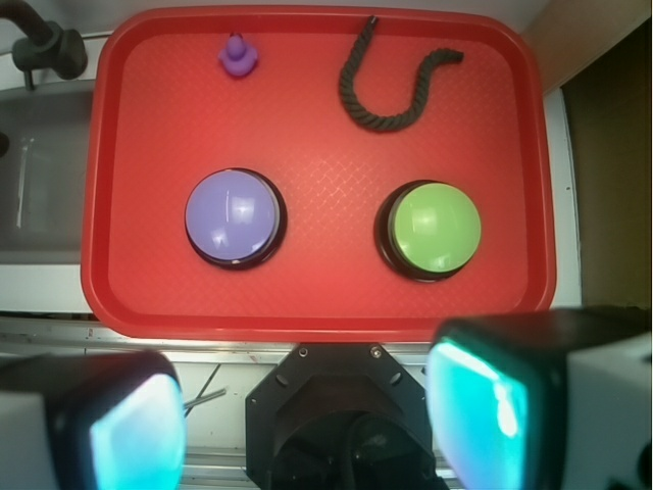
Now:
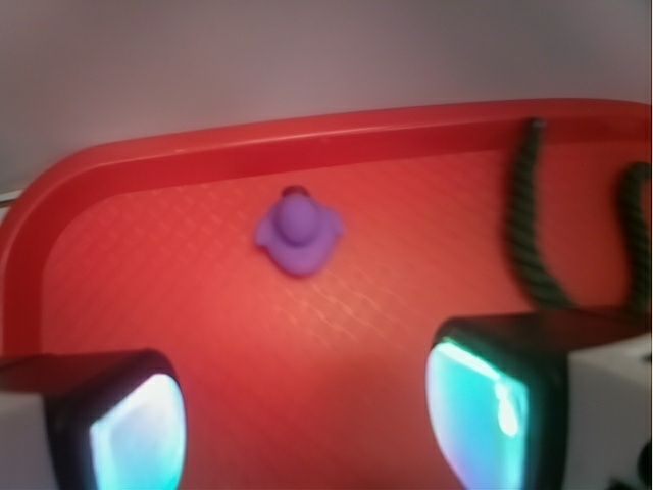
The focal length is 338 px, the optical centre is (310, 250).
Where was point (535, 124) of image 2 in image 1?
[373, 20]
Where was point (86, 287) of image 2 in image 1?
[142, 73]
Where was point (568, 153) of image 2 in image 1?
[399, 41]
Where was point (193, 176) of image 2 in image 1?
[196, 29]
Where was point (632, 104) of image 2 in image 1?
[449, 16]
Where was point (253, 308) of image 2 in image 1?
[214, 91]
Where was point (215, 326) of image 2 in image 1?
[196, 96]
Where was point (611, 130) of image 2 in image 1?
[430, 30]
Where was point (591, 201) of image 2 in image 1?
[403, 68]
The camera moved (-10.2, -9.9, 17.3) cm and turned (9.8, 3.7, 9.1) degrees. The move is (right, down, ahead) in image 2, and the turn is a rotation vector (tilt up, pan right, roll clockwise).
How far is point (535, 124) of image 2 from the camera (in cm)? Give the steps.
Same point in image 1: (373, 20)
Lens distortion: too large to triangulate
Estimated depth ~ 15.2 cm
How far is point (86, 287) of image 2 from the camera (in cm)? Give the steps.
Same point in image 1: (142, 73)
Lens distortion: too large to triangulate
Estimated depth ~ 13.7 cm
